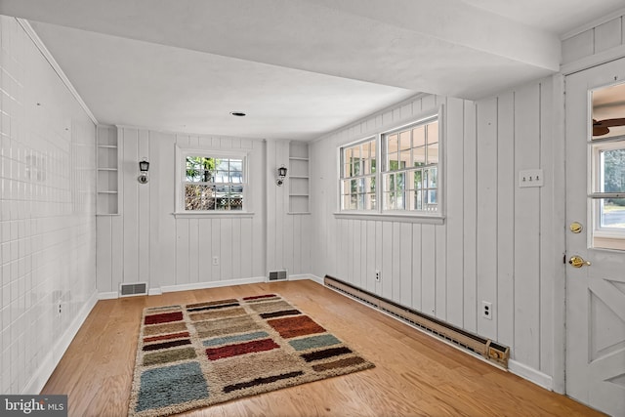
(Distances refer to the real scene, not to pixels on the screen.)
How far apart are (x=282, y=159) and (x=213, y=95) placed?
2.43 meters

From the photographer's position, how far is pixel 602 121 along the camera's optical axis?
2.15 meters

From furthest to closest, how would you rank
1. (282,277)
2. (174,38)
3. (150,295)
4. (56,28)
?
(282,277), (150,295), (56,28), (174,38)

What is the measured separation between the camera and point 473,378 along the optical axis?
8.39 ft

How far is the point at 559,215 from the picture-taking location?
2.35 meters

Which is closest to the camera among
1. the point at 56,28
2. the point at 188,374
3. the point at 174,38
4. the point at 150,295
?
the point at 174,38

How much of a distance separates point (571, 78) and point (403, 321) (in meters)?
2.64

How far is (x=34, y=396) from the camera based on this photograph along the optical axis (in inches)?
87.5

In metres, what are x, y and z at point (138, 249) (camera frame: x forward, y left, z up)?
(5.04, 2.51, -0.59)

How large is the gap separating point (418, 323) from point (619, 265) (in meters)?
1.87

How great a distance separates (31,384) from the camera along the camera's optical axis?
2.26 meters

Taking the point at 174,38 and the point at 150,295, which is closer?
the point at 174,38

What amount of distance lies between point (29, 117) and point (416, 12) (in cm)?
243

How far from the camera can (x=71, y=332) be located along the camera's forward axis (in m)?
3.32

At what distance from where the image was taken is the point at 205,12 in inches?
62.3

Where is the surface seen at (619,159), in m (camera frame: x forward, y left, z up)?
(2.07, -1.82, 0.29)

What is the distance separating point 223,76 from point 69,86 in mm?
1477

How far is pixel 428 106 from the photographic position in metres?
3.46

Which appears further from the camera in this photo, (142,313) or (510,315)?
(142,313)

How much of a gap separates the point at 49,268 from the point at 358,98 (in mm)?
3127

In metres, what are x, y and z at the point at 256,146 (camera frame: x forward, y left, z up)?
(5.84, 0.94, 1.03)

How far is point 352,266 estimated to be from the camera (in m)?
4.90

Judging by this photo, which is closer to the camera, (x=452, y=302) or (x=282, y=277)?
(x=452, y=302)
